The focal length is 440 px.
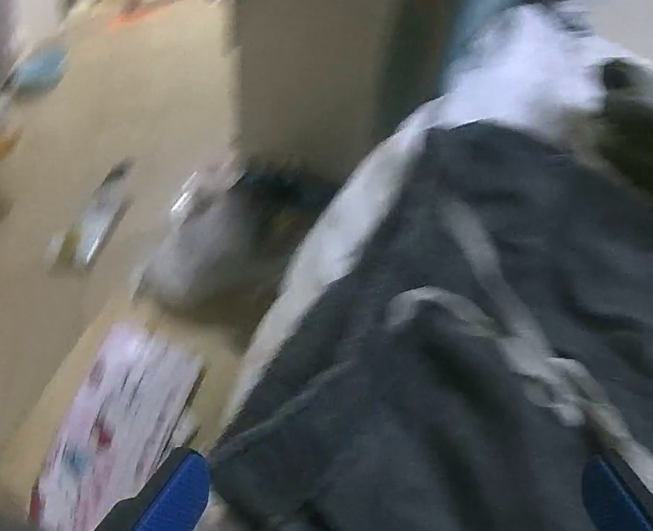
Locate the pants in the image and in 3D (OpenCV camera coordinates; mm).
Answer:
(535, 424), at (114, 86, 211)

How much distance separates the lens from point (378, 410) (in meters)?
0.208

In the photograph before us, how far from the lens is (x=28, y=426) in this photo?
0.509 meters

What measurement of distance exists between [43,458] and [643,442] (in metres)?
0.676

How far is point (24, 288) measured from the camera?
31.75 inches

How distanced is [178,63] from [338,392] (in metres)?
1.697

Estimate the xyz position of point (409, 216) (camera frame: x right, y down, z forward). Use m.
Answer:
(0.055, -0.033, 0.292)

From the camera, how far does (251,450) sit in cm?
17.0

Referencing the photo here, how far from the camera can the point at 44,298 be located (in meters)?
0.795

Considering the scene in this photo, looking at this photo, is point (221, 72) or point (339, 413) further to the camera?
point (221, 72)

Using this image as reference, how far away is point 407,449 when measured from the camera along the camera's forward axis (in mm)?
199

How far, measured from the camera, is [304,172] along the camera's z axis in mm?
836

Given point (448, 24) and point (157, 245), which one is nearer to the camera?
point (448, 24)

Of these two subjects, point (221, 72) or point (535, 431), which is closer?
point (535, 431)

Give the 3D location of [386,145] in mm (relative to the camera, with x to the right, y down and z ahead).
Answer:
(56, -118, 421)

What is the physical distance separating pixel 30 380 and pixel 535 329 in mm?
828

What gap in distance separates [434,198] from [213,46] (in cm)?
171.2

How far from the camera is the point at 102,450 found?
0.490 metres
